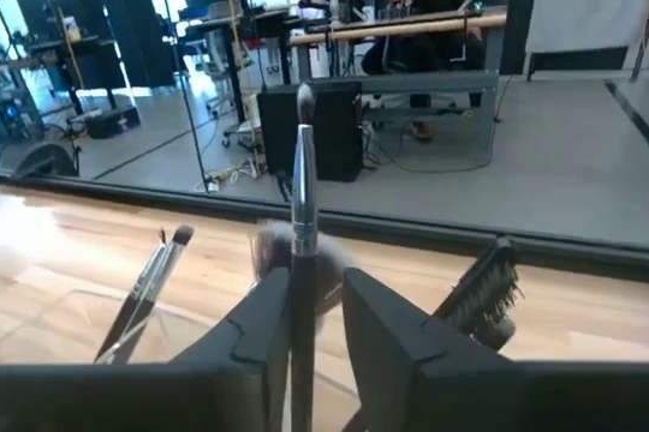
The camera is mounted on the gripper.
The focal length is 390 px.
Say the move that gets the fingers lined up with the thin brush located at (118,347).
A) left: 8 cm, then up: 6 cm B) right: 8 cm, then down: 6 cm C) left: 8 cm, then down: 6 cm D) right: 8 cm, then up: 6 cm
C
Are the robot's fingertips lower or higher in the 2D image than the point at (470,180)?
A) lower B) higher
A
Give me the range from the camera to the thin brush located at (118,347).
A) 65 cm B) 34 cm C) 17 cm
C
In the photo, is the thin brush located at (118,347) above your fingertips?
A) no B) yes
A
